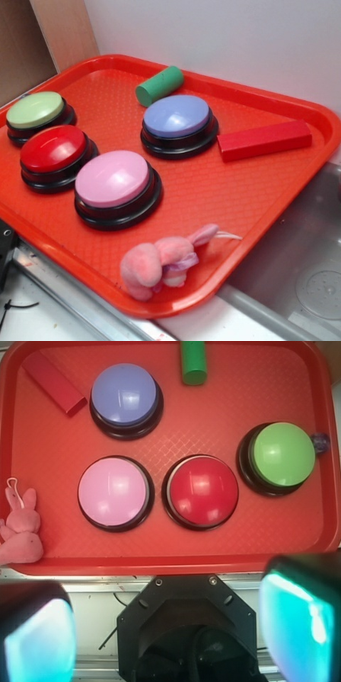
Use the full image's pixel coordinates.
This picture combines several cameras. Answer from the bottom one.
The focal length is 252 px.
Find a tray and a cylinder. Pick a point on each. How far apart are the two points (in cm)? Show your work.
Tray: at (165, 557), depth ≈ 29.8 cm
Cylinder: at (194, 355), depth ≈ 29.3 cm
Gap across the image ≈ 24.4 cm
Depth gap = 29.8 − 29.3 = 0.5 cm
Distance = √(gap across the image² + depth gap²) = √(24.4² + 0.5²) = 24.4 cm
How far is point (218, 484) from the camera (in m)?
0.271
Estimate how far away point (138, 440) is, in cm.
30.6
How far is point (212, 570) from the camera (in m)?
0.286
